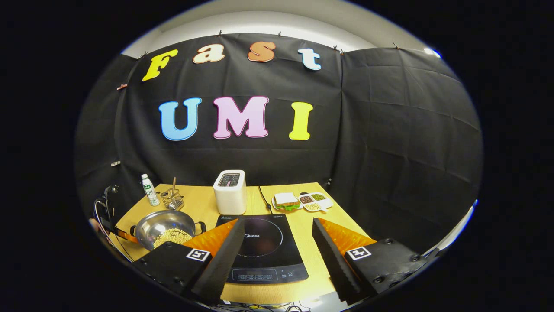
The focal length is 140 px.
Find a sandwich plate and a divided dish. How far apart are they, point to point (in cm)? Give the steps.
Sandwich plate: at (285, 201), depth ≈ 63.1 cm
Divided dish: at (315, 201), depth ≈ 67.5 cm
Difference across the image ≈ 15.7 cm
Depth difference = 67.5 − 63.1 = 4.4 cm
Straight-line distance = √(difference across the image² + depth difference²) = √(15.7² + 4.4²) = 16.3 cm
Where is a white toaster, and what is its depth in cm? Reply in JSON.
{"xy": [230, 192], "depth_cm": 53.4}
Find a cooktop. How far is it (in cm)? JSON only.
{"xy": [260, 242], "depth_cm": 37.5}
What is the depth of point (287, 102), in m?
0.932
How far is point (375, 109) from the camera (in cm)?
76.6
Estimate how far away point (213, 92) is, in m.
0.764
